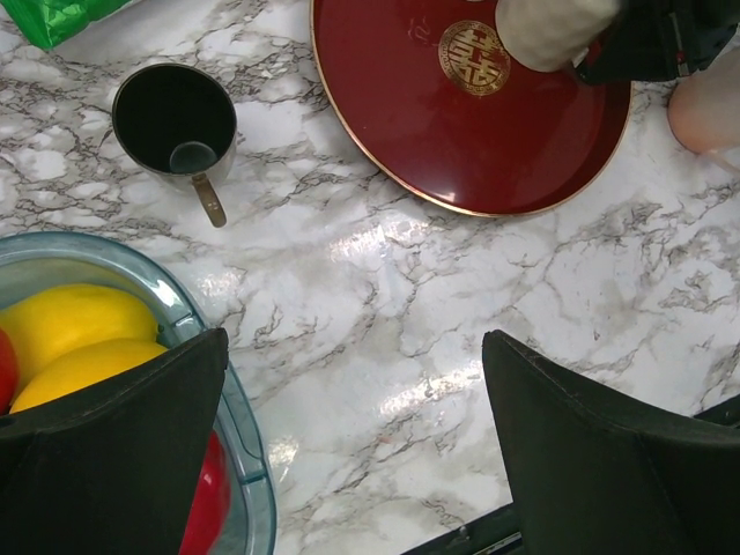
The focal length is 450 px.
**To get the mug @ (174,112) more centred, should the arm rotate the camera a bit left?**
Yes

**From the wrist camera's view, if the gripper slides right, is it moving toward or away from the mug?**
Away from

**Should a planner that only sees the right half of the picture be able to grasp the fruit tub @ (47,259)?**
No

**Sliding the red plate @ (487,135) straight sideways out of the frame, which way is the longer trip, right or left?**
Left

**After a pan to centre the red plate @ (487,135) that stops halfway, on which side of centre does the red plate @ (487,135) remain, right or left?**
Right

